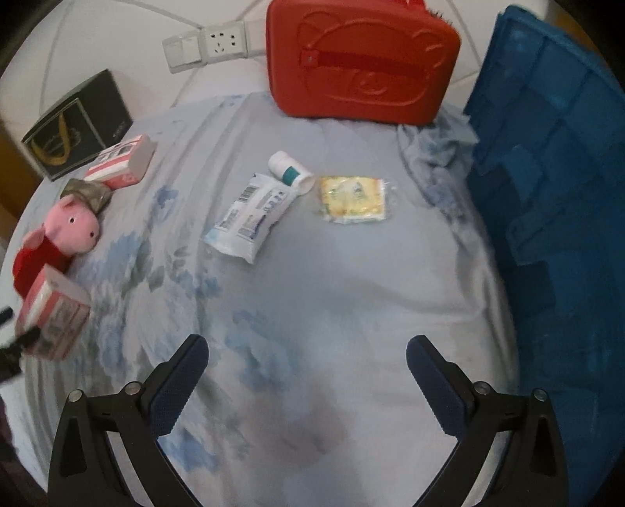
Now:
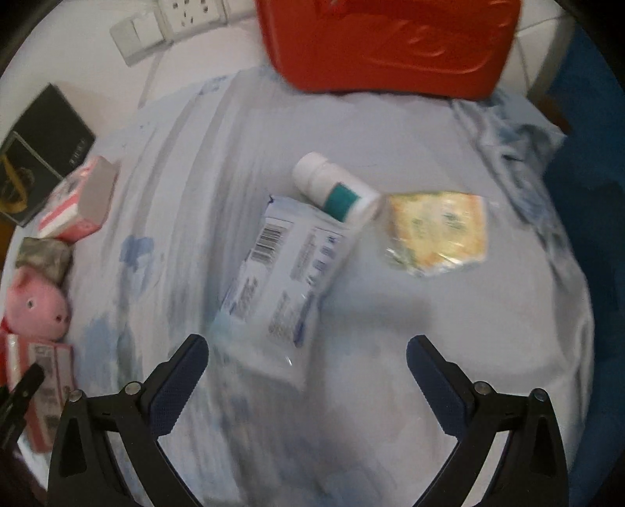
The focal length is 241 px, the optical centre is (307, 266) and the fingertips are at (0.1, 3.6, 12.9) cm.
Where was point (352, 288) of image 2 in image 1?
[290, 222]
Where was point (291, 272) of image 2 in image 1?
[256, 206]
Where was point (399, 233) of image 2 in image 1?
[322, 195]
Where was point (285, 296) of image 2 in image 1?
[250, 216]
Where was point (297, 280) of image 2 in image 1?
[258, 209]
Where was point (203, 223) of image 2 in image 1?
[211, 186]
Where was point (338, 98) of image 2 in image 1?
[311, 121]
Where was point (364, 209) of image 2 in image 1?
[301, 180]
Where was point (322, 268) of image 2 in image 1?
[273, 204]
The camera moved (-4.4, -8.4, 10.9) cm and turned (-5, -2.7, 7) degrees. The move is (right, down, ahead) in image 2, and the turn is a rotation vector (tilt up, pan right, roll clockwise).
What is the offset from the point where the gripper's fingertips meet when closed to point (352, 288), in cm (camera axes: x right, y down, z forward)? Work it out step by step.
Match in image 1: (290, 222)
Lens distortion: small
With the camera's turn undone = (290, 222) rotated by (5, 2.7, -7) degrees = (295, 202)
Parallax in y = 202 - 288 = -86 px
Pixels from centre = 202 - 266 = -64 px
Depth = (focal length * move down - pixels from centre * move ahead) / parallax = (241 * (-8.4) - (-64) * 10.9) / (-86) = (-2024.4 - (-697.6)) / (-86) = -1326.8 / (-86) = 15.4 cm
Right of the camera = (x - centre x) * depth / focal length = (352 - 307) * 15.4 / 241 = 2.9 cm
Down from the camera = (y - centre y) * depth / focal length = (288 - 266) * 15.4 / 241 = 1.4 cm
Offset = (right, down, depth) - fingertips = (2.9, 1.4, 15.4) - (0.1, 3.6, 12.9) = (2.8, -2.2, 2.5) cm
Between the fingers? no
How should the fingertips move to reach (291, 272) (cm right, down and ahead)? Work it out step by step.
Match in image 1: (256, 206)
Lens distortion: small
With the camera's turn undone = (256, 206) rotated by (5, 2.7, -7) degrees = (258, 190)
Parallax in y = 190 - 272 = -82 px
Pixels from centre = 190 - 266 = -76 px
Depth = (focal length * move down - pixels from centre * move ahead) / parallax = (241 * (-8.4) - (-76) * 10.9) / (-82) = (-2024.4 - (-828.4)) / (-82) = -1196 / (-82) = 14.6 cm
Right of the camera = (x - centre x) * depth / focal length = (291 - 307) * 14.6 / 241 = -1.0 cm
Down from the camera = (y - centre y) * depth / focal length = (272 - 266) * 14.6 / 241 = 0.4 cm
Offset = (right, down, depth) - fingertips = (-1.0, 0.4, 14.6) - (0.1, 3.6, 12.9) = (-1.1, -3.2, 1.7) cm
Between the fingers? no
